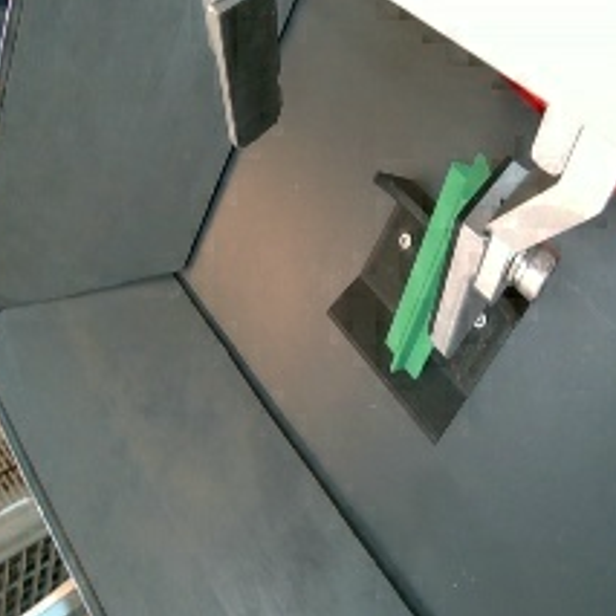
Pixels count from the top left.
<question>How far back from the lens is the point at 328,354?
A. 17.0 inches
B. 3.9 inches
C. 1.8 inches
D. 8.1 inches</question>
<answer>A.</answer>
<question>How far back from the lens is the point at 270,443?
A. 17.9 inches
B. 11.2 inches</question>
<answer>A.</answer>
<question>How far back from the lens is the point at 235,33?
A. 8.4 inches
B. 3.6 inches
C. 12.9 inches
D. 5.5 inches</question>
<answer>D.</answer>
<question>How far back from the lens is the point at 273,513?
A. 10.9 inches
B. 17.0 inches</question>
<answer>B.</answer>
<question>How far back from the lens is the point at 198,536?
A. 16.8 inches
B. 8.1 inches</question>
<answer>A.</answer>
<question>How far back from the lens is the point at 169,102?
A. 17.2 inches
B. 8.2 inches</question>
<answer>A.</answer>
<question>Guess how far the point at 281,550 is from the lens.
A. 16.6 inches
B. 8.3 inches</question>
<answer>A.</answer>
